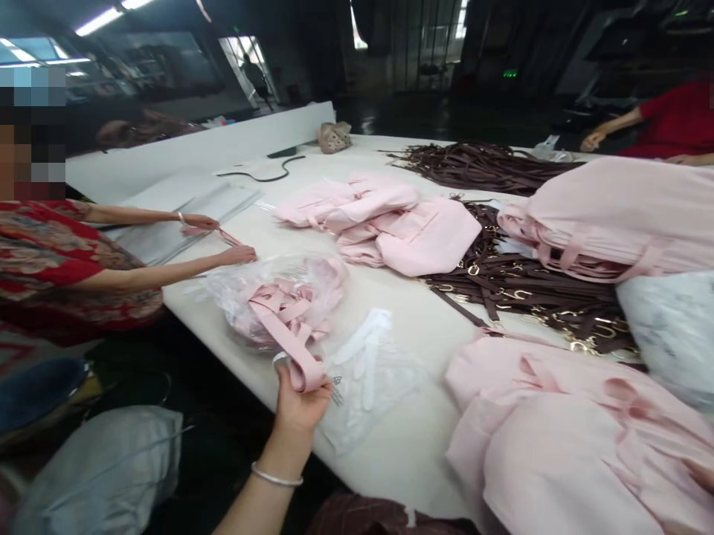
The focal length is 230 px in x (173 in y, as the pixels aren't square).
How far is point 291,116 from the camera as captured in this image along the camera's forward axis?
142.4 cm

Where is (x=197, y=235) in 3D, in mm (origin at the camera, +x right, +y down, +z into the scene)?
(-635, -172, 921)

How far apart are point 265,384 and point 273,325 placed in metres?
0.18

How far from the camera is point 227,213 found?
3.444ft

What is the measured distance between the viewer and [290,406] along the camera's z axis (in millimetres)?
370

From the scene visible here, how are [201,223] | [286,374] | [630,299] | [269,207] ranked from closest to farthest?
[286,374] < [630,299] < [201,223] < [269,207]

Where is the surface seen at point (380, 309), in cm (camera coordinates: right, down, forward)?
(6.2, 14.4, 60.1)

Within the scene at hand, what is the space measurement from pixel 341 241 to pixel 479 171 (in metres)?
0.77

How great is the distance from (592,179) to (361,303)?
2.061 feet

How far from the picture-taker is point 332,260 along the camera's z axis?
0.66 meters

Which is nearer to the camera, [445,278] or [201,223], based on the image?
[445,278]

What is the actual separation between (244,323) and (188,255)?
1.994 ft

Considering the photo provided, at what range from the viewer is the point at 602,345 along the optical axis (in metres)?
0.49

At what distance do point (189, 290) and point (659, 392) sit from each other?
1.12m

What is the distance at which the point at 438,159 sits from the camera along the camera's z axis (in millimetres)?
1097

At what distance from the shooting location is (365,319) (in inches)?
23.06

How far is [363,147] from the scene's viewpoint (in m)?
1.52

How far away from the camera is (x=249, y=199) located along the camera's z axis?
3.616ft

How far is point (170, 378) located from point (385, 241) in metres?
1.59

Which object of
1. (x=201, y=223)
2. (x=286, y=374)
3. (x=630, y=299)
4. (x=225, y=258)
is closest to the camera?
(x=286, y=374)

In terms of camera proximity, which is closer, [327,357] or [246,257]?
[327,357]

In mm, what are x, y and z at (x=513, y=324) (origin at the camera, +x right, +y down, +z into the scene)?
(370, 179, 540)
